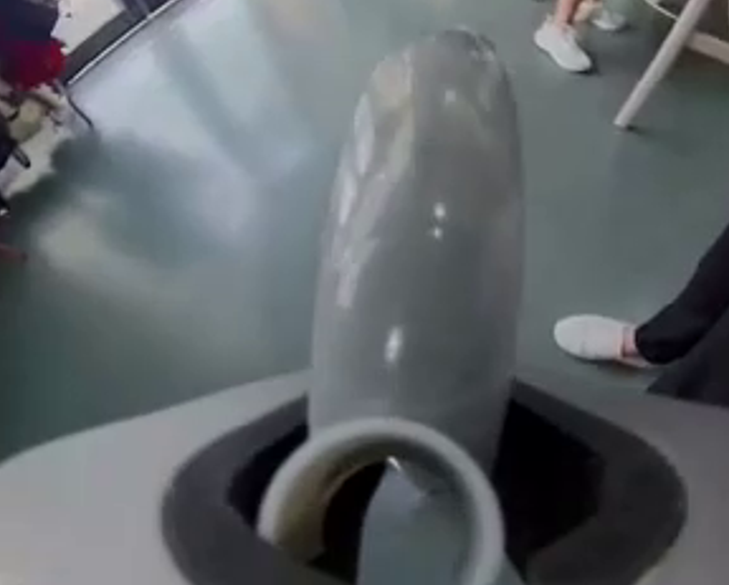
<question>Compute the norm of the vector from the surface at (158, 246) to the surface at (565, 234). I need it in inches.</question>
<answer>approx 51.6 in</answer>
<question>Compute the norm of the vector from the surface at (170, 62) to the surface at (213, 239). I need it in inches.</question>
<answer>approx 45.2 in</answer>
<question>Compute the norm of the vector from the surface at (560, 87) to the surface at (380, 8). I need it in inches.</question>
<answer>approx 37.4 in</answer>
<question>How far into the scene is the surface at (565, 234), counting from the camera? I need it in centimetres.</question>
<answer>Somewhere near 100.2 cm.</answer>
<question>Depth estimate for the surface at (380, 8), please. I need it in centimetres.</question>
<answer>It's roughly 146.0 cm from the lens.</answer>
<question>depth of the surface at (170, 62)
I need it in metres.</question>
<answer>Close to 1.596 m.</answer>
